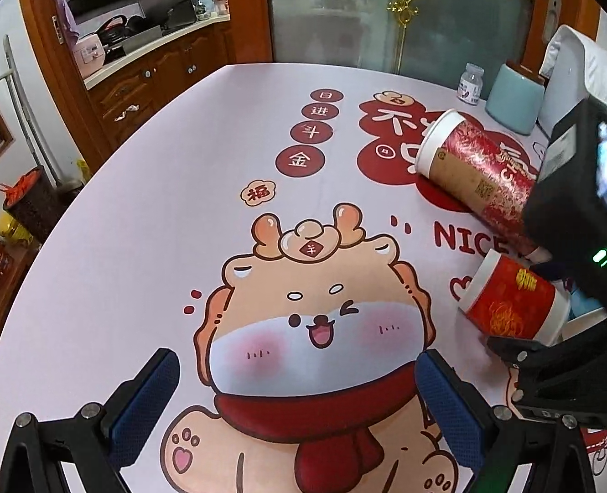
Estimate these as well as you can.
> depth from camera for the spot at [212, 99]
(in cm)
44.4cm
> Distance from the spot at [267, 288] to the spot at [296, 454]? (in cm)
12.7cm
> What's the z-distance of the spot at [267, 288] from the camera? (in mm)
217mm
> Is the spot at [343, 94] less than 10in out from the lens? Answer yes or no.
no
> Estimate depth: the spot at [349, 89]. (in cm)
45.4cm
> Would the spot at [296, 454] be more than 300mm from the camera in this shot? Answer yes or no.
no
